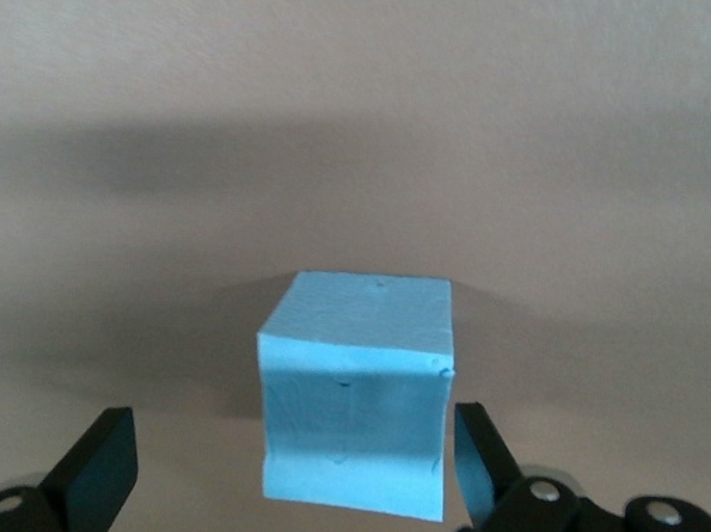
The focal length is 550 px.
Aligning the TCP with the light sky-blue block located at (359, 410) requires a shift to the right.
